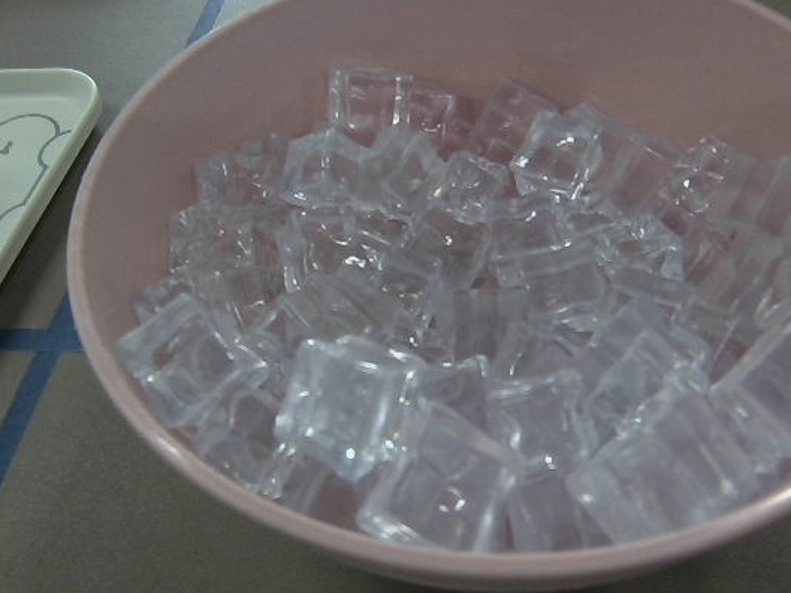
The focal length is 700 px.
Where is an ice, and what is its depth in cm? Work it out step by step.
Location: (440, 495)
Edge pixels: (390, 461), (503, 520)
Apparent size = sqrt((503 - 390)^2 + (520 - 461)^2) = 127 px
Actual size: about 2.5 cm
Depth = focal length * actual size / apparent size = 700 * 2.5 / 127 = 13.8 cm
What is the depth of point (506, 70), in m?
0.249
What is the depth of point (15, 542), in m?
0.220
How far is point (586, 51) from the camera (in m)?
0.243
